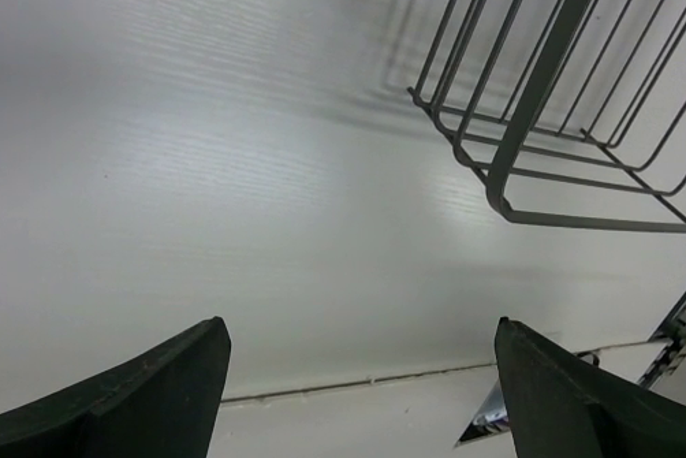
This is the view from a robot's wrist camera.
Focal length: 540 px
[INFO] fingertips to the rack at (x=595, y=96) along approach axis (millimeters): 260
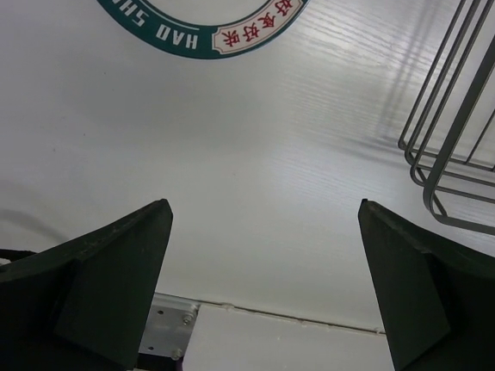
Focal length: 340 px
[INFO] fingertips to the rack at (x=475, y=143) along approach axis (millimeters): 141
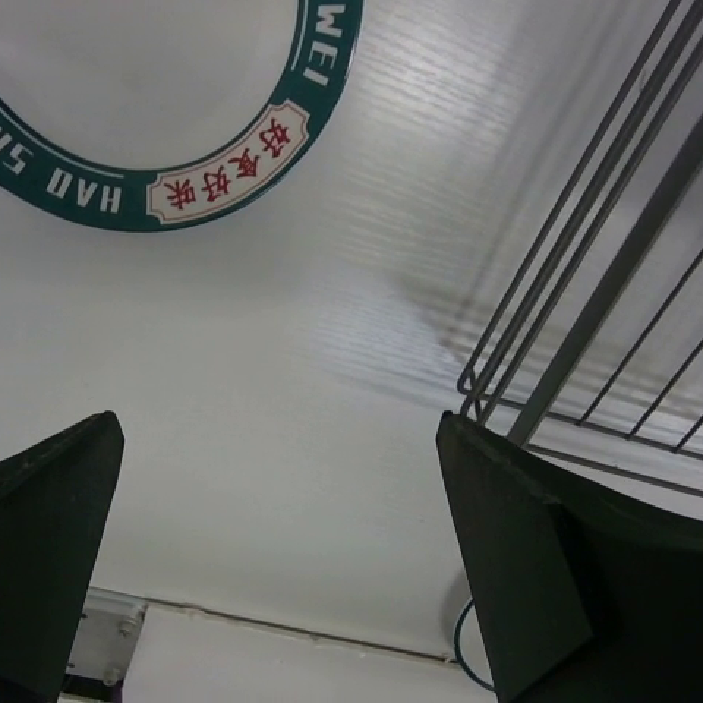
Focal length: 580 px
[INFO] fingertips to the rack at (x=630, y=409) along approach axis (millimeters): 95
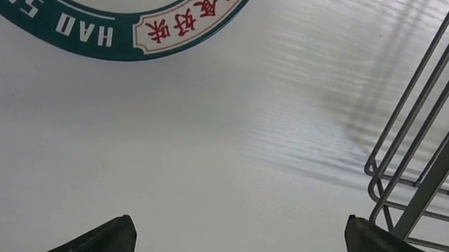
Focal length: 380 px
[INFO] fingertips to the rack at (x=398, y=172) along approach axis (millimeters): 93
